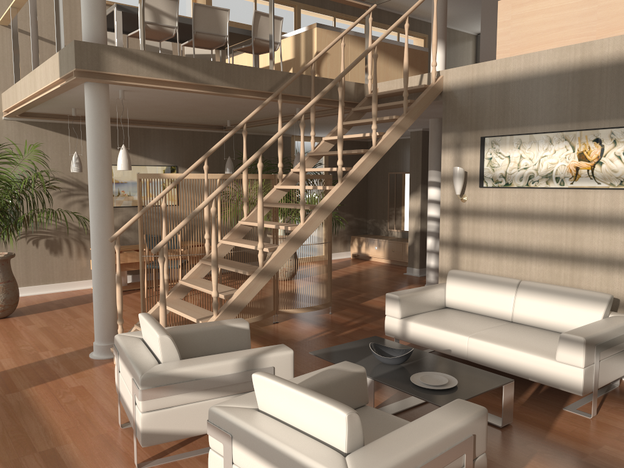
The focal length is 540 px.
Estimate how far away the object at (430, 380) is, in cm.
342.3
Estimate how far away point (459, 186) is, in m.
5.312
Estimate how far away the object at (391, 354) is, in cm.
378.5
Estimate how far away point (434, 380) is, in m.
3.413
